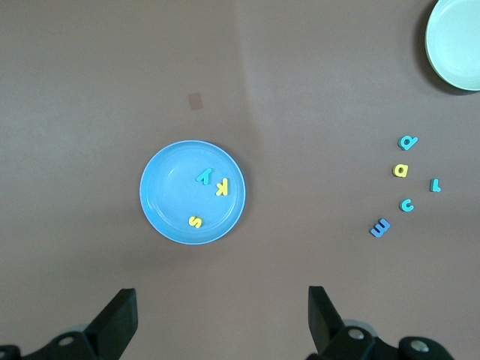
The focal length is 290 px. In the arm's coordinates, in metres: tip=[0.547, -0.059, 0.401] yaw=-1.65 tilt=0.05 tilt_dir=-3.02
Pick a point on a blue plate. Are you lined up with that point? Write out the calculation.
Blue plate: pixel (178, 191)
Where the gripper would land: (235, 187)
Gap right in the image: about -0.109 m
Gap up in the image: about -0.006 m
Image right, in the arm's axes = (cos(yaw), sin(yaw)) = (cos(-1.65), sin(-1.65)) = (-0.079, -0.997)
Image up, in the arm's axes = (-sin(yaw), cos(yaw)) = (0.997, -0.079)
Move = gap right * image right + gap up * image up = -0.109 * (-0.079, -0.997) + (-0.006) * (0.997, -0.079) = (0.003, 0.109) m
Goal = tip + move = (0.547, -0.059) + (0.003, 0.109) = (0.550, 0.050) m
Distance to move = sqrt(0.003^2 + 0.109^2) = 0.109 m
Lined up (within 0.02 m)? 0.109 >= 0.02, so no
